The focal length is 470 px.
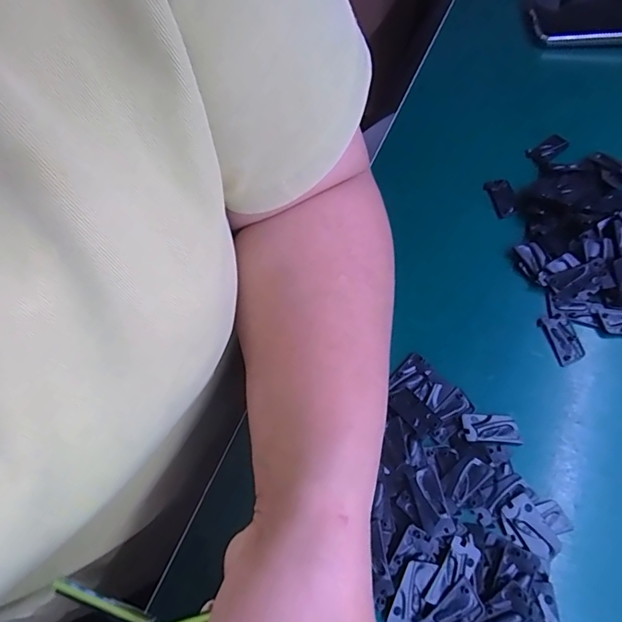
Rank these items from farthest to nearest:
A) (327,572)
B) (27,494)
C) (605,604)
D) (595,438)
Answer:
(595,438) > (605,604) > (27,494) > (327,572)

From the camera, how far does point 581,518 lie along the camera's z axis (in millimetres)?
252

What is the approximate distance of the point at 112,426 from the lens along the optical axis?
7.57 inches

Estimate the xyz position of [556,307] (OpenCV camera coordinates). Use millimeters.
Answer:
(161, -2, 306)

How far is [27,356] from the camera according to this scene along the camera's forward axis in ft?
0.528

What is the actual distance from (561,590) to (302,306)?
194 millimetres

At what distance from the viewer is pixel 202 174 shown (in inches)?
6.87

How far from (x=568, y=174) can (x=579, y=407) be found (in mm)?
180

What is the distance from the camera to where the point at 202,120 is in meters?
0.165

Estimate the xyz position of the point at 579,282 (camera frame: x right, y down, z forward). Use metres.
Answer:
(0.176, -0.019, 0.306)

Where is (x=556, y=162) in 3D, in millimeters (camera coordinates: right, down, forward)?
(191, -116, 363)

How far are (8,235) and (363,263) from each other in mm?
155

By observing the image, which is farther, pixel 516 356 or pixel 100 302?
pixel 516 356

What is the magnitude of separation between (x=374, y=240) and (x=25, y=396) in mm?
177

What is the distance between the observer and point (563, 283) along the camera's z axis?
0.309m

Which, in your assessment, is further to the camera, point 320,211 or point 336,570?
point 320,211

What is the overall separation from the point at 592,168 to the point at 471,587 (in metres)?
0.303

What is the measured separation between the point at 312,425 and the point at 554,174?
0.293 metres

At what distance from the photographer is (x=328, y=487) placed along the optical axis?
0.171 m

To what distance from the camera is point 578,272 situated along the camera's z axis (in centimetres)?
30.6

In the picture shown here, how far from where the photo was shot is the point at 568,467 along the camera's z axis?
264 millimetres

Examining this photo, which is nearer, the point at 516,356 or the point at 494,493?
the point at 494,493

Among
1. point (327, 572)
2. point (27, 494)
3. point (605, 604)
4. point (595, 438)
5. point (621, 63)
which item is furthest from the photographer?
point (621, 63)
